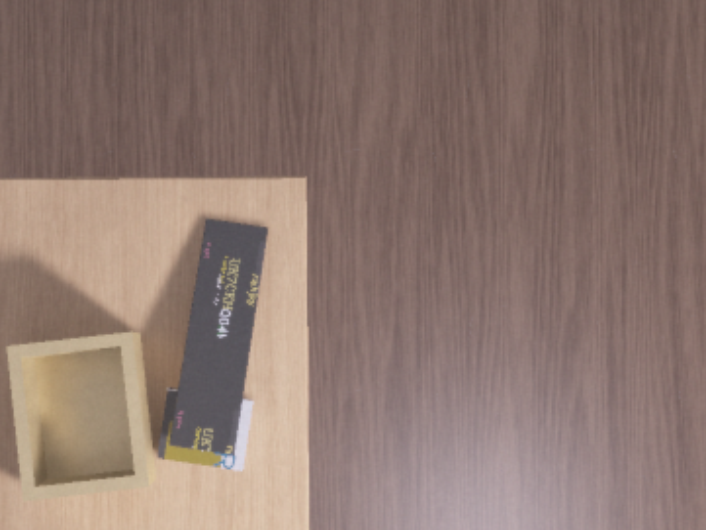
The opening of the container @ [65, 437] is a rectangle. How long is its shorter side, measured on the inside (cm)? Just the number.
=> 7
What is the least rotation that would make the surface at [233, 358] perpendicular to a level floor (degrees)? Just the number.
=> 78
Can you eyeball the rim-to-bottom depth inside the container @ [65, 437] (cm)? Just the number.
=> 5
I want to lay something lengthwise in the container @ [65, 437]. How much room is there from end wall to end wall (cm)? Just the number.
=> 9
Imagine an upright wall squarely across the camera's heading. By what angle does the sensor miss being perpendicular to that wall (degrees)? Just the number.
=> 6
